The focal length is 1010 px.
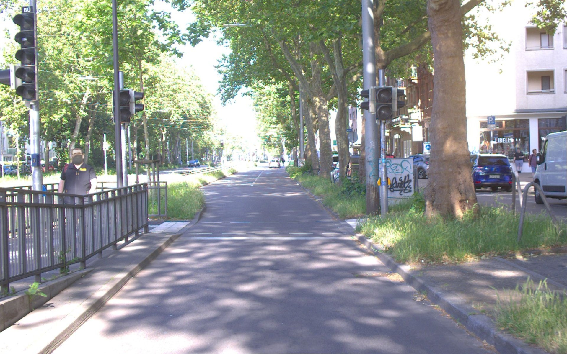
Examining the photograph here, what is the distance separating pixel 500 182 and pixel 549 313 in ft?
115

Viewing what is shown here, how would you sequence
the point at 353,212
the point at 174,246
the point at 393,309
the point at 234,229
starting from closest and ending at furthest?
the point at 393,309 < the point at 174,246 < the point at 234,229 < the point at 353,212

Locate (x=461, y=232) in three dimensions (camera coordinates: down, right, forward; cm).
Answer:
(86, 265, 1490)

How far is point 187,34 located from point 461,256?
58.3 feet

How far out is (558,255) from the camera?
1414 cm

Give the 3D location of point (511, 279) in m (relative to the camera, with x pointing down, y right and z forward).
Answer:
(1.24, 2.69, 11.82)

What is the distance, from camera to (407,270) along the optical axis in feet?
45.2

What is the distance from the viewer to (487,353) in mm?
8236

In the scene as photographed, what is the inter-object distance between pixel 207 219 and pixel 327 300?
14559mm

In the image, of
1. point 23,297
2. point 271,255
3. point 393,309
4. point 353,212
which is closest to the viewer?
point 23,297

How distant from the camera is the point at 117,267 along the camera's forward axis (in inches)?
553

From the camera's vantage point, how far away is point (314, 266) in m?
15.2

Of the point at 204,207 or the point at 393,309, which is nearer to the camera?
the point at 393,309

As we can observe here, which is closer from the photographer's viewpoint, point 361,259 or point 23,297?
point 23,297

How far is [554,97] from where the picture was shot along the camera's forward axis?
66640mm

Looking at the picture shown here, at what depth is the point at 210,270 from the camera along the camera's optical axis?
48.0 feet

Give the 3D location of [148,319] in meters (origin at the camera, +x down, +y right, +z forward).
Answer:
(1.44, -1.32, 10.02)

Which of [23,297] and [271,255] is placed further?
[271,255]

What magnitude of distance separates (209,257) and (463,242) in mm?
4539

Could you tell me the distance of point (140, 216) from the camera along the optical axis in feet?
59.9

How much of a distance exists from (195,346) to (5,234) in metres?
1.99

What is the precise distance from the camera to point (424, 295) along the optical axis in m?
11.9

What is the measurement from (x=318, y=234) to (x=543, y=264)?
841 cm
